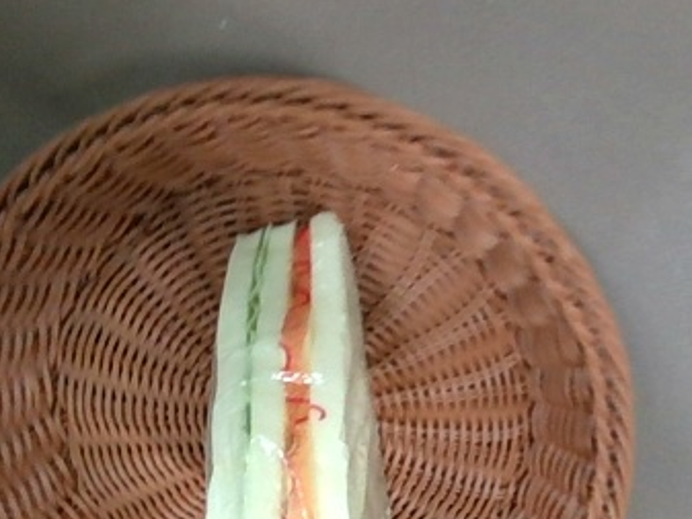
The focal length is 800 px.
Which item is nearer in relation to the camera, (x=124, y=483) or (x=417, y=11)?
(x=417, y=11)

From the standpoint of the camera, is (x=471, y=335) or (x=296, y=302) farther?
(x=471, y=335)

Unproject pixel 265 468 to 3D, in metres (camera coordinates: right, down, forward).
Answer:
(-0.026, 0.071, 0.271)

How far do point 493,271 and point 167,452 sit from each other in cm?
17.1

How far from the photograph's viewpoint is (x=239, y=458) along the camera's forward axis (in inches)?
10.89

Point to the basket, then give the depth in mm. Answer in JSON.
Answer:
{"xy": [491, 290], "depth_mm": 346}

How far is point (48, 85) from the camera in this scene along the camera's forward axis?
0.373 metres

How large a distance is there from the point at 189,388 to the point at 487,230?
0.499 feet

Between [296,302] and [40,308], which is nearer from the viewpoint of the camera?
[296,302]

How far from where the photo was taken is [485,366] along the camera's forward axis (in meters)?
0.350

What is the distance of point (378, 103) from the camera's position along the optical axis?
0.298m

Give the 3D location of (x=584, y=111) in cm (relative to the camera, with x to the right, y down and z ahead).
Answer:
(10.5, -6.5, 34.1)

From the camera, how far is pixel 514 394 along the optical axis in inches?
13.98

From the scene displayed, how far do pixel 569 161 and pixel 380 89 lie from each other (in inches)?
3.50

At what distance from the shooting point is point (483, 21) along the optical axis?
342 millimetres

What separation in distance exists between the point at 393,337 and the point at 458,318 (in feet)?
0.099

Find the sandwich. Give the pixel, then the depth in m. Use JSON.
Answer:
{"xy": [290, 421], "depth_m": 0.279}

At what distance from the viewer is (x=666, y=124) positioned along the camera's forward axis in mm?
336

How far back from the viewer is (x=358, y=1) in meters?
0.348
